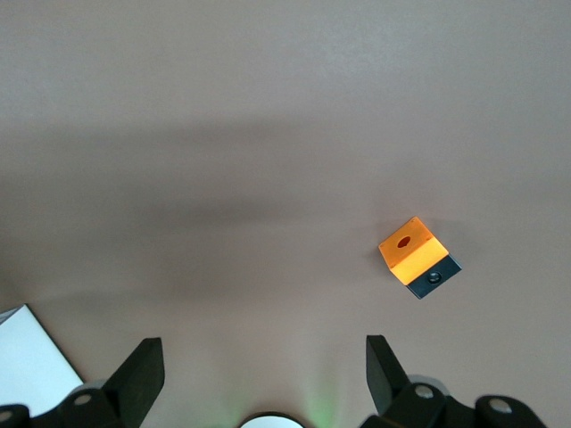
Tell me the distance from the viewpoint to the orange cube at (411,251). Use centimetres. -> ~44.0 cm
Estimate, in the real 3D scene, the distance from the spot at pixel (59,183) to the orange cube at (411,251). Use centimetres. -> ~50.0 cm
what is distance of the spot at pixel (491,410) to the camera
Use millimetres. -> ~93 mm
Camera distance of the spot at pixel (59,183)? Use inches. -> ~19.5 in
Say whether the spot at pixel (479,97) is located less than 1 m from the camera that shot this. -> yes
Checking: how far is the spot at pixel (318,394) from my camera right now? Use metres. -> ~0.626 m
